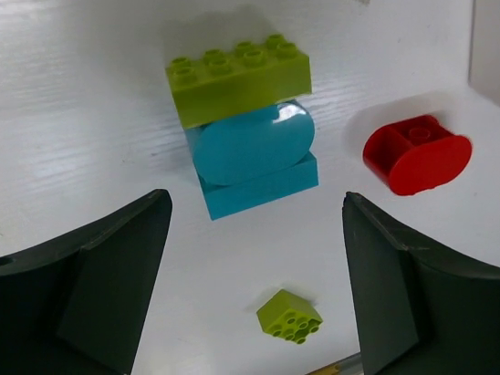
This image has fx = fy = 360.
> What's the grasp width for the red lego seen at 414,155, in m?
0.062 metres
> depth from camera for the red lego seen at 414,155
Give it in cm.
21.8 centimetres
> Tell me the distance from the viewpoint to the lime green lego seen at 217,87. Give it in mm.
156 millimetres
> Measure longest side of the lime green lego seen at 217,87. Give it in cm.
6.2 centimetres
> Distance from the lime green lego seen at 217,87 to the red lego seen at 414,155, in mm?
131 millimetres
